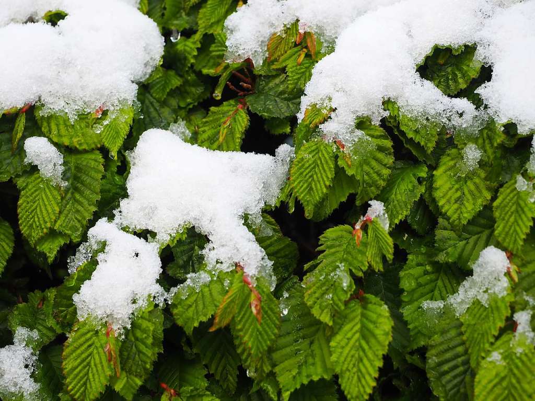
The green leaf near x=300, y=346: how long? A rough figure will do. 58 millimeters
What's the grasp width for the clump of snow near x=202, y=195? A rough figure will do. 76 millimeters
What's the camera's distance to the clump of snow near x=202, y=195? A rough figure will do. 338 millimeters
